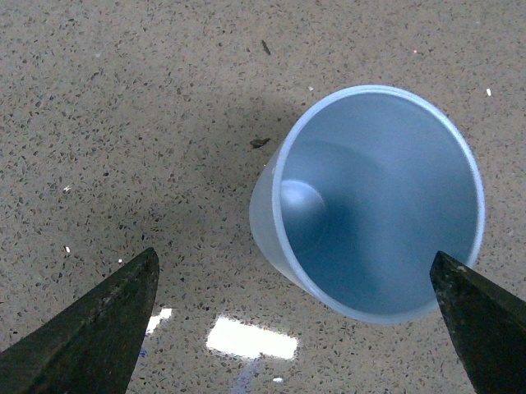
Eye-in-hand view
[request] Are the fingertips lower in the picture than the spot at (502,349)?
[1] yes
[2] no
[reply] 2
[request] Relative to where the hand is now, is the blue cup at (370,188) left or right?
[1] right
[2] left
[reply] 1
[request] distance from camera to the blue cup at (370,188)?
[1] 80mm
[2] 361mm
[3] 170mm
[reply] 3
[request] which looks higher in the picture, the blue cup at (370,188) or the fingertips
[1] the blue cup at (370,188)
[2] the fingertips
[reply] 1
